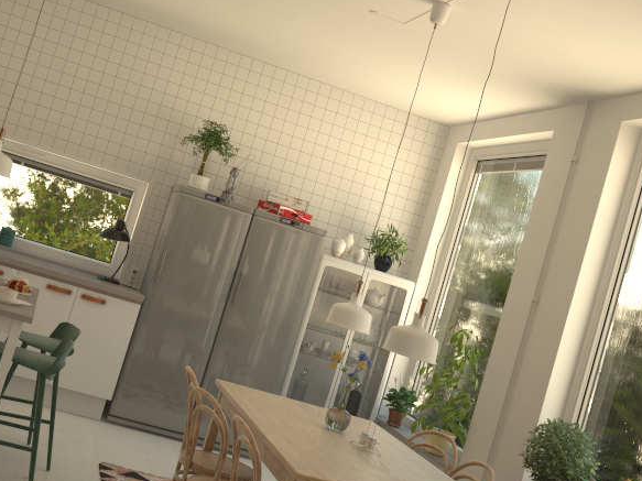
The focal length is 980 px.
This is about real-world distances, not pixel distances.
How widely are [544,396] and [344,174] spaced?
2892 millimetres

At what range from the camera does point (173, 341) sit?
6.97m

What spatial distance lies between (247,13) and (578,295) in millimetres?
2682

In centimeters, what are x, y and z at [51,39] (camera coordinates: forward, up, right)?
(716, 150, -201)

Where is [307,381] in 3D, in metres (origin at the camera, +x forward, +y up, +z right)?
(7.32, -1.04, -0.10)

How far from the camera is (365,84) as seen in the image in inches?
288

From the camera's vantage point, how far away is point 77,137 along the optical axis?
23.8 ft

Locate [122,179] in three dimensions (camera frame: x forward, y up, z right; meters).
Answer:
(7.48, 0.47, -1.53)

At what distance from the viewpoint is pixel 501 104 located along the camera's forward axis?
6.65m

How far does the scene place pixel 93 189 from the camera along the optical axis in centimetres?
746

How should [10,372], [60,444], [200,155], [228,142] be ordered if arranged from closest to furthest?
[10,372]
[60,444]
[228,142]
[200,155]

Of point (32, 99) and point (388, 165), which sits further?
point (388, 165)

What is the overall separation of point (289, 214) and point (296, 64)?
1.14 m

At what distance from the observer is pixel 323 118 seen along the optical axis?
7.73 meters

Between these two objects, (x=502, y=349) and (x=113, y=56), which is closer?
(x=502, y=349)

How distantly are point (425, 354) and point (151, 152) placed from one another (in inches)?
160

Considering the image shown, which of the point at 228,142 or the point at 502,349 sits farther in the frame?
the point at 228,142

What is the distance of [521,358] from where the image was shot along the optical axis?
5843mm

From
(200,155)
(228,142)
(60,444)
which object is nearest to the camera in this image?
(60,444)

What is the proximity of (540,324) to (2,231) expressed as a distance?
3916 millimetres

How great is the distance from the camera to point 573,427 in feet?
17.8

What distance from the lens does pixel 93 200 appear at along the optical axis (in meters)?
7.47

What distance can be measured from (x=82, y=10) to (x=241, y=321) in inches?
103
